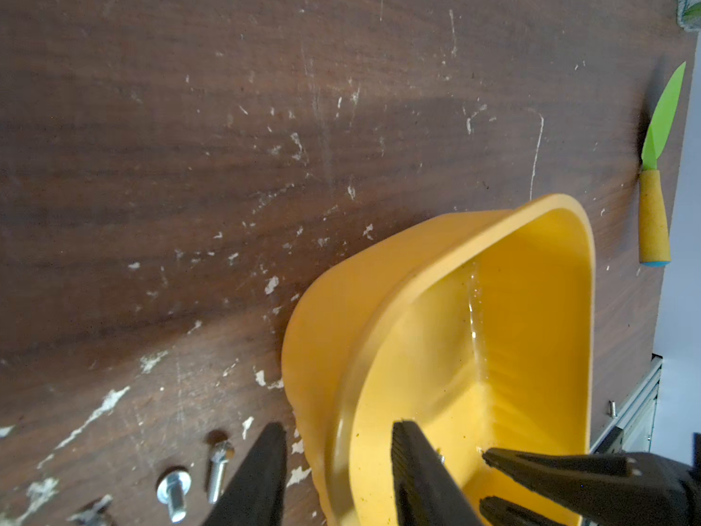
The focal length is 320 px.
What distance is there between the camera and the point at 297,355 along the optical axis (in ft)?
0.408

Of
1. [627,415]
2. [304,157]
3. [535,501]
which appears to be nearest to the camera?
[304,157]

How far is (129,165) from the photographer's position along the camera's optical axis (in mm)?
99

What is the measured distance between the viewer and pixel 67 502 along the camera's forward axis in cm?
10.3

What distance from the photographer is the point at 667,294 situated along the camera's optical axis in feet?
1.839

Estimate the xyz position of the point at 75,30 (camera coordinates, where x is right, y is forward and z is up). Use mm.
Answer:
(-80, 87, 63)

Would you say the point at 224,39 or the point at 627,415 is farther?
the point at 627,415

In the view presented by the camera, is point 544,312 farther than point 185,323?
Yes

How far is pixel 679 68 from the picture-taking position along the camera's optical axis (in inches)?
14.37

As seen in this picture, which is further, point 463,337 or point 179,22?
point 463,337

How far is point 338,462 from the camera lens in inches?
3.26

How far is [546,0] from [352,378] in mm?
278

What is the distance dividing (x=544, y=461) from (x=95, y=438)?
0.186m

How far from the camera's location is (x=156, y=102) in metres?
0.101

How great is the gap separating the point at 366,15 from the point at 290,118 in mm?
61

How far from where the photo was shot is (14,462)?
0.093m

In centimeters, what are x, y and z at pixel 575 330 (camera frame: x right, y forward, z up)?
(12.2, 17.9, -3.4)

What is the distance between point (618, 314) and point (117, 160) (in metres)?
0.530

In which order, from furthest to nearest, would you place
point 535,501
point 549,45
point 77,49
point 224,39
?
1. point 549,45
2. point 535,501
3. point 224,39
4. point 77,49

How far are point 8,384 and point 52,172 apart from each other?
0.061 m

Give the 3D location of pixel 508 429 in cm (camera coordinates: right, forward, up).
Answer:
(11.1, 23.2, -11.1)

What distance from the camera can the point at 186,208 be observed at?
0.365 ft

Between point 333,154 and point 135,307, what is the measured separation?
3.84 inches
